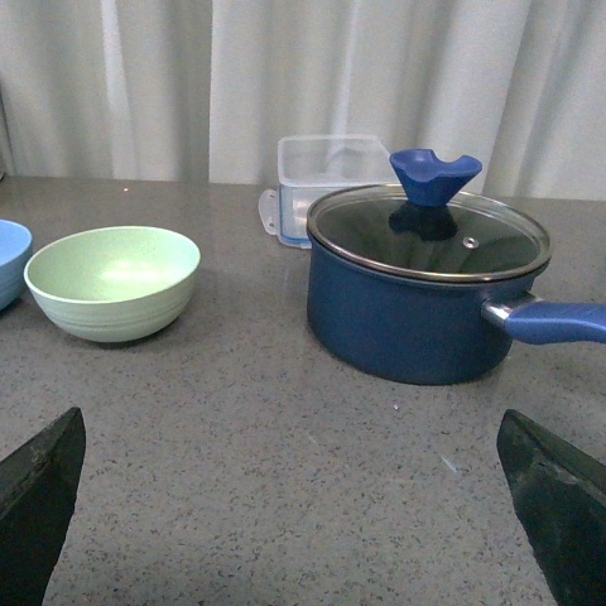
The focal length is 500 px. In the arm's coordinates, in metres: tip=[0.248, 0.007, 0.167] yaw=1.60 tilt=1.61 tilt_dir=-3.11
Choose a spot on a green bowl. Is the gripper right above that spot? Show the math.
Green bowl: at (111, 282)
Spot straight below the gripper: below the image
Offset right in the image ≈ -0.127 m
Offset up in the image ≈ 0.324 m
Image right, in the arm's axes = (cos(yaw), sin(yaw)) = (cos(1.60), sin(1.60)) = (-0.029, 1.000)
Image up, in the arm's axes = (-sin(yaw), cos(yaw)) = (-1.000, -0.029)
Move = offset right × image right + offset up × image up = -0.127 × (-0.029, 1.000) + 0.324 × (-1.000, -0.029) = (-0.320, -0.136) m
Target = tip + move = (0.248, 0.007) + (-0.320, -0.136) = (-0.072, -0.129) m
Distance to move = √((-0.320)² + (-0.136)²) = 0.348 m
Lined up (within 0.02 m)? 0.348 ≥ 0.02, so no
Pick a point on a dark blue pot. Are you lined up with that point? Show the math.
Dark blue pot: at (426, 284)
Spot straight below the gripper: below the image
Offset right in the image ≈ 0.099 m
Offset up in the image ≈ 0.192 m
Image right, in the arm's axes = (cos(yaw), sin(yaw)) = (cos(1.60), sin(1.60)) = (-0.029, 1.000)
Image up, in the arm's axes = (-sin(yaw), cos(yaw)) = (-1.000, -0.029)
Move = offset right × image right + offset up × image up = 0.099 × (-0.029, 1.000) + 0.192 × (-1.000, -0.029) = (-0.195, 0.093) m
Target = tip + move = (0.248, 0.007) + (-0.195, 0.093) = (0.053, 0.100) m
Distance to move = √((-0.195)² + 0.093²) = 0.216 m
Lined up (within 0.02 m)? 0.216 ≥ 0.02, so no
